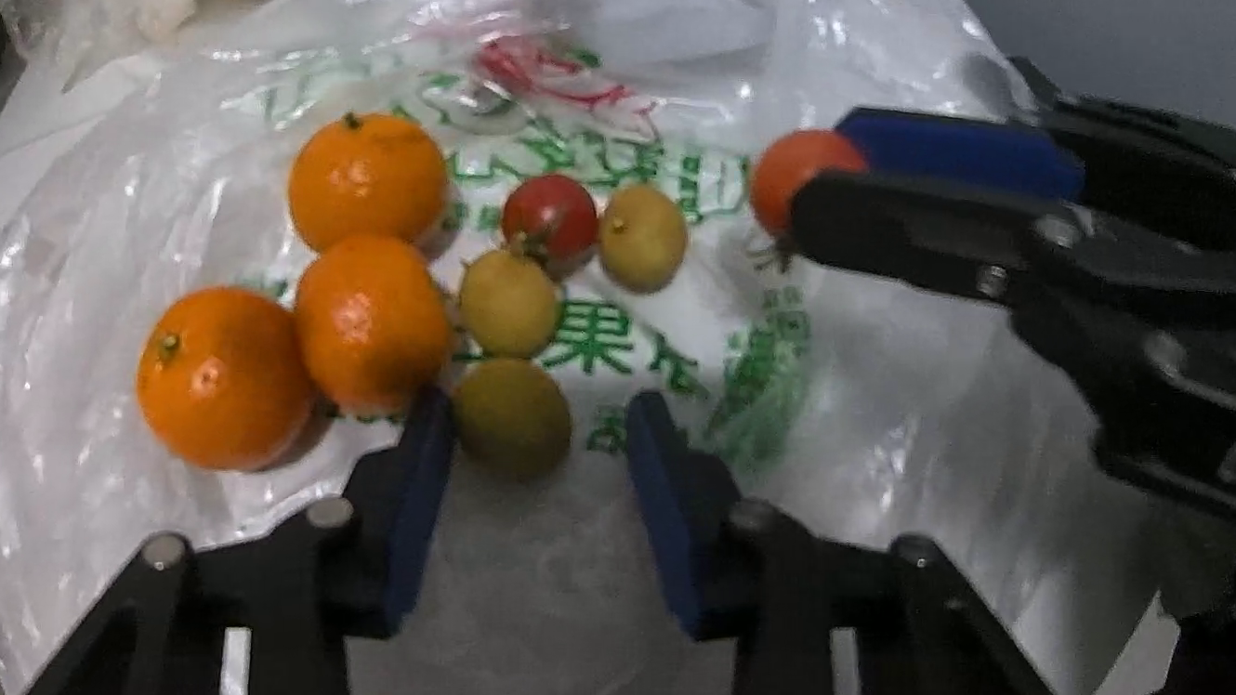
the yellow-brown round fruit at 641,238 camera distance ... 139 mm
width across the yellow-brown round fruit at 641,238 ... 23 mm
